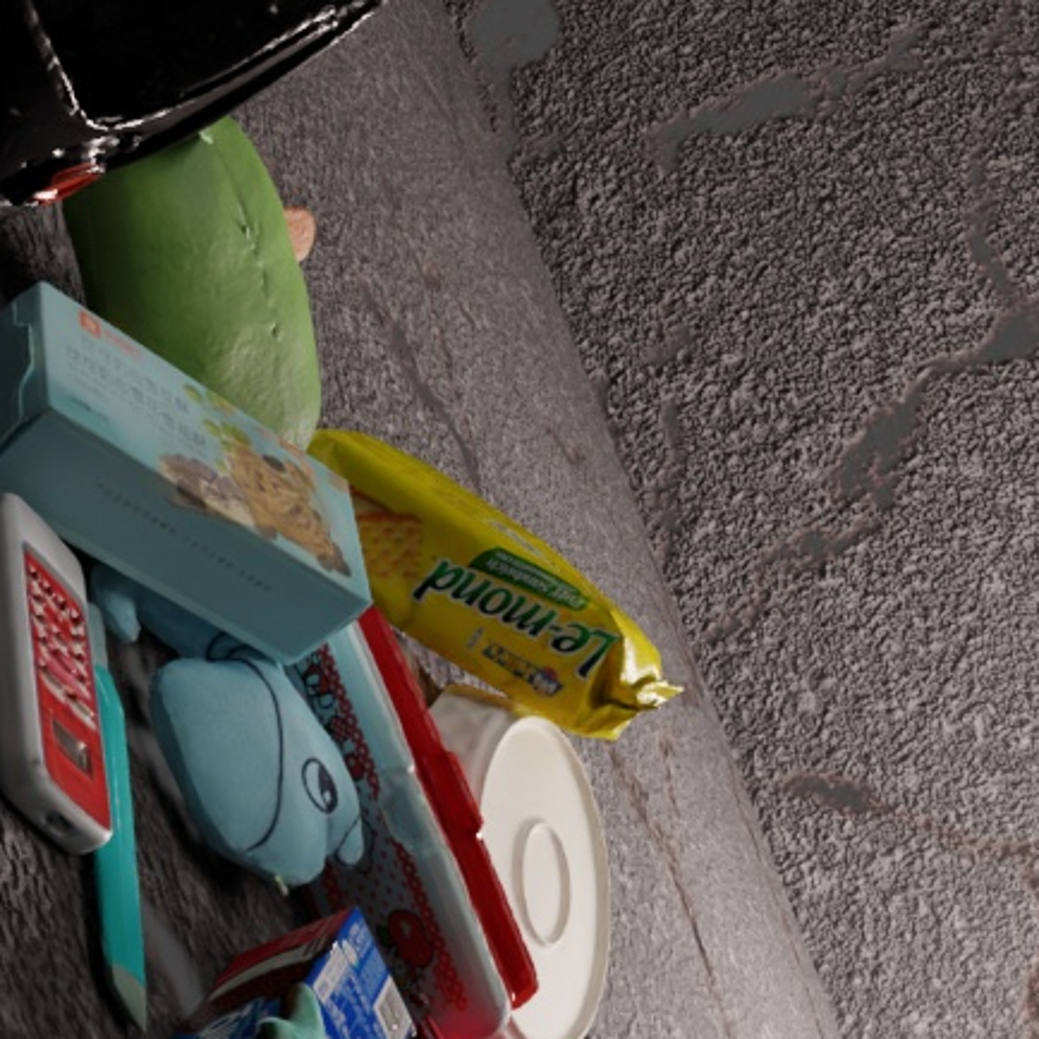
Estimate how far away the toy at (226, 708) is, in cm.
89.4
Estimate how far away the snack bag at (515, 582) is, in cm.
115.3
